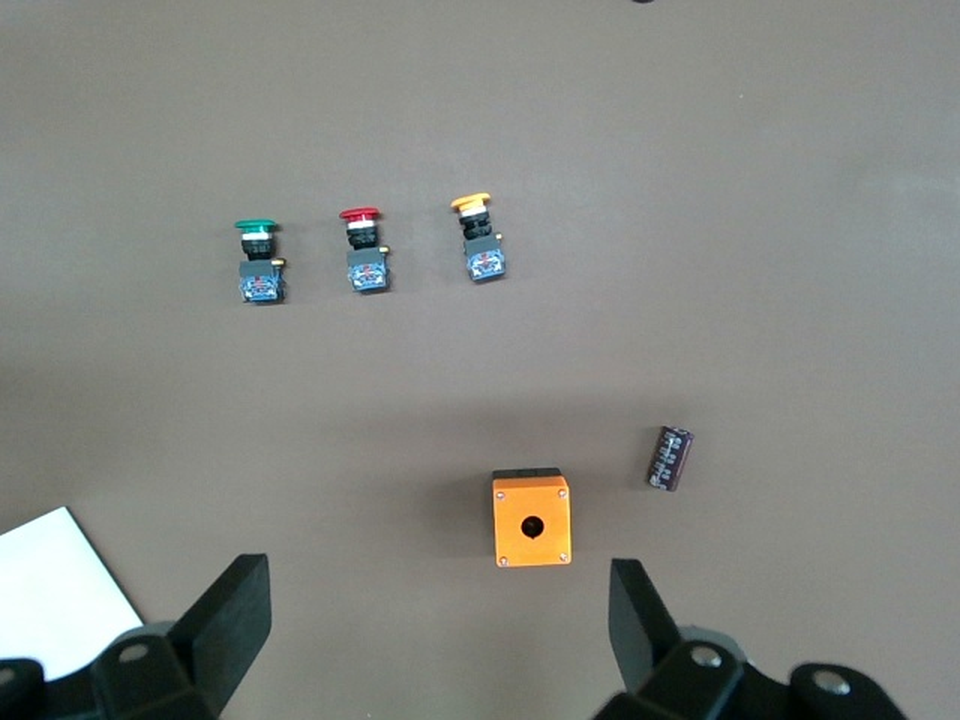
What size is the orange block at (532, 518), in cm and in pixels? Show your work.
Real span ≈ 9.1 cm
Edges: (530, 470), (534, 564)
Span in pixels = √((534 − 530)² + (564 − 470)²) = 94 px
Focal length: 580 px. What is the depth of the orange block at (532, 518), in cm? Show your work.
Distance from the camera = focal length × real span ÷ span in pixels = 580 × 9.1 ÷ 94 = 56.1 cm
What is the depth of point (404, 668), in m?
0.637
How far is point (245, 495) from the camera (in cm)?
61.3
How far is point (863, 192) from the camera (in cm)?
57.8
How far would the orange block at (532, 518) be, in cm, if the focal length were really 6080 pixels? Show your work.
Distance from the camera = focal length × real span ÷ span in pixels = 6080 × 9.1 ÷ 94 = 588.6 cm
